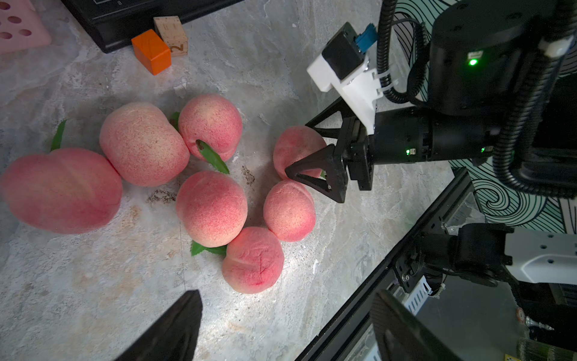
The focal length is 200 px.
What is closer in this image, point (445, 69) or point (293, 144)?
point (445, 69)

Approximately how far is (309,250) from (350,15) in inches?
19.29

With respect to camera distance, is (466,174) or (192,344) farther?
(466,174)

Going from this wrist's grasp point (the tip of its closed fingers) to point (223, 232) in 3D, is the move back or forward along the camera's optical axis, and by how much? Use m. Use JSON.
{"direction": "forward", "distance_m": 0.121}

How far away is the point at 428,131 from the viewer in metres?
0.200

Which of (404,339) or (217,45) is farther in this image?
(217,45)

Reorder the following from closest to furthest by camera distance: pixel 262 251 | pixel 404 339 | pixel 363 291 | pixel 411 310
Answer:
1. pixel 404 339
2. pixel 262 251
3. pixel 363 291
4. pixel 411 310

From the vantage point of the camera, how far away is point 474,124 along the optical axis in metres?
0.181

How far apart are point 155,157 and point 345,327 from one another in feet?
1.198

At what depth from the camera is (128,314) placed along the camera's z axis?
228 millimetres

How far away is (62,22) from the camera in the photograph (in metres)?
0.236

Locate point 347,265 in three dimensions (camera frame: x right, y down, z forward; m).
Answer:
(0.112, 0.136, 0.360)

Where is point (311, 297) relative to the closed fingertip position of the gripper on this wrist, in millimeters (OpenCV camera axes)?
(42, 119, 226)

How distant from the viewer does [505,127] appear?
0.156 m

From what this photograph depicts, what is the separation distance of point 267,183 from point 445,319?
1.660ft

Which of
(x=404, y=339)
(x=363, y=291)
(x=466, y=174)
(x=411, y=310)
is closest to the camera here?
(x=404, y=339)

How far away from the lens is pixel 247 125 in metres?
0.315

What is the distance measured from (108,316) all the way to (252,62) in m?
0.372

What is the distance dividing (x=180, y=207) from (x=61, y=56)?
221 mm

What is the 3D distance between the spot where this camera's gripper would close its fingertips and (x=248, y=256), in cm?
13.8

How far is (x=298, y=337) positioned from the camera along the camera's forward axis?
304 mm

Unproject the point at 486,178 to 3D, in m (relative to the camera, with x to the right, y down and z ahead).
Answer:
(0.571, -0.016, 0.568)

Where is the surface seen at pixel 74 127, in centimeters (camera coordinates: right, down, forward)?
(-24.2, -6.1, 23.1)

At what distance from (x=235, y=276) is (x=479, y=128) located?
27.3cm

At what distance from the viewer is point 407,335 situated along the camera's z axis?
0.221 ft

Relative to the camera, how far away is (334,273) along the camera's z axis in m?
0.346

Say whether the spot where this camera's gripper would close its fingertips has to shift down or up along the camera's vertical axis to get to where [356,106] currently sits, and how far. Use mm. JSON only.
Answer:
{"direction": "up", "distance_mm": 123}
